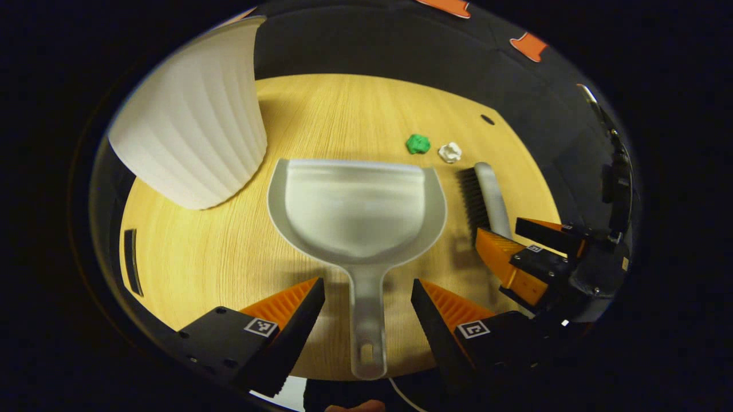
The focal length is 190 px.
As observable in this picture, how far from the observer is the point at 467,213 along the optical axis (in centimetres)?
20.5

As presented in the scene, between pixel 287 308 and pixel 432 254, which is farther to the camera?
pixel 432 254

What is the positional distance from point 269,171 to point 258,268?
0.400 feet

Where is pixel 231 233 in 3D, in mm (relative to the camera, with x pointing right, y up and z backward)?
(-139, -29, -151)

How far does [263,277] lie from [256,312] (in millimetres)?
80

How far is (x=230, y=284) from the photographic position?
0.428 feet

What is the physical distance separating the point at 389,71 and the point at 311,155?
39.3 cm

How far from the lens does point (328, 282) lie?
15.2 cm

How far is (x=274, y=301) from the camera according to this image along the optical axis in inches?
3.44

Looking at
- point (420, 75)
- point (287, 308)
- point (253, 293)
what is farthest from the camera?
point (420, 75)

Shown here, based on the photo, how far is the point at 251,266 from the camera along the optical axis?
0.471 ft

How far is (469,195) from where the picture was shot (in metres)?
0.216

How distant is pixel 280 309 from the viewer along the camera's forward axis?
79 millimetres

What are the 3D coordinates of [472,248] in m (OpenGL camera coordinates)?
(0.127, -0.053, -0.186)

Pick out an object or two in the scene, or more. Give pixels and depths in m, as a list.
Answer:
- wooden desktop (229, 252): 0.143 m

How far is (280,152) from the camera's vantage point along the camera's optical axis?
0.199 meters

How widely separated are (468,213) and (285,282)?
22.4 cm

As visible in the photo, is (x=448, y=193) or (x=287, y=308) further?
(x=448, y=193)
